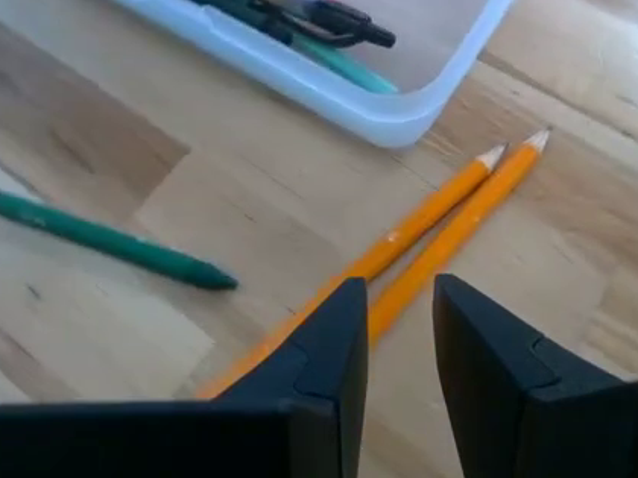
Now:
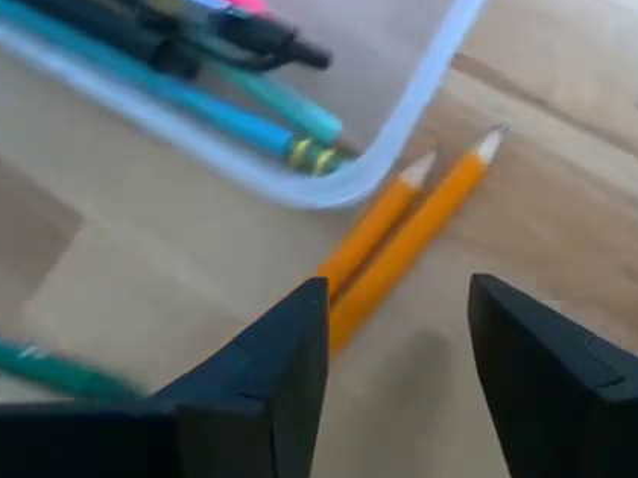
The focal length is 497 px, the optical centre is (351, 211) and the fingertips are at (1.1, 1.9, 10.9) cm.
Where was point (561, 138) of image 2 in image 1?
[563, 116]
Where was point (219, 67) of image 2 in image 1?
[307, 42]
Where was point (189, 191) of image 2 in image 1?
[274, 132]
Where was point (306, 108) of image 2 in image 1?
[372, 73]
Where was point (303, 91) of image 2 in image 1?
[368, 64]
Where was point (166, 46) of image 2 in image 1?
[270, 23]
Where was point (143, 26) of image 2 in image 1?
[252, 8]
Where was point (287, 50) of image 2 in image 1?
[364, 32]
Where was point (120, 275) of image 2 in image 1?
[216, 193]
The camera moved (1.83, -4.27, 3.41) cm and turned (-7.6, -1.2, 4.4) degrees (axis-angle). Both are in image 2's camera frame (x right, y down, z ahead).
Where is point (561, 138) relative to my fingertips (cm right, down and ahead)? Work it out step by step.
In image 1: (563, 116)
Lens distortion: small
Without the rotation = (563, 116) rotated by (7.6, 1.2, -4.4) degrees = (573, 27)
Shift in y = 27 - 138 = -111 px
Pixels from centre = 27 - 211 = -184 px
Depth = (focal length · move down - pixels from centre · move ahead) / shift = (497 · (-4.27) - (-184) · 3.41) / (-111) = (-2122.19 - (-627.44)) / (-111) = -1494.75 / (-111) = 13.5 cm
Right of the camera = (x - centre x) · depth / focal length = (561 - 351) · 13.5 / 497 = 5.7 cm
Down from the camera = (y - centre y) · depth / focal length = (138 - 211) · 13.5 / 497 = -2.0 cm
Offset = (right, down, depth) - fingertips = (5.7, -2.0, 13.5) - (1.1, 1.9, 10.9) = (4.6, -3.9, 2.6) cm
Would closing now pinch that exact spot? no
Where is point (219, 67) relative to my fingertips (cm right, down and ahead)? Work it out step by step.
In image 1: (307, 42)
Lens distortion: small
Without the rotation = (307, 42) rotated by (7.6, 1.2, -4.4) degrees = (299, -31)
Shift in y = -31 - 67 = -98 px
Pixels from centre = -31 - 211 = -242 px
Depth = (focal length · move down - pixels from centre · move ahead) / shift = (497 · (-4.27) - (-242) · 3.41) / (-98) = (-2122.19 - (-825.22)) / (-98) = -1296.97 / (-98) = 13.2 cm
Right of the camera = (x - centre x) · depth / focal length = (219 - 351) · 13.2 / 497 = -3.5 cm
Down from the camera = (y - centre y) · depth / focal length = (67 - 211) · 13.2 / 497 = -3.8 cm
Offset = (right, down, depth) - fingertips = (-3.5, -3.8, 13.2) - (1.1, 1.9, 10.9) = (-4.6, -5.7, 2.3) cm
Would closing now pinch that exact spot? no
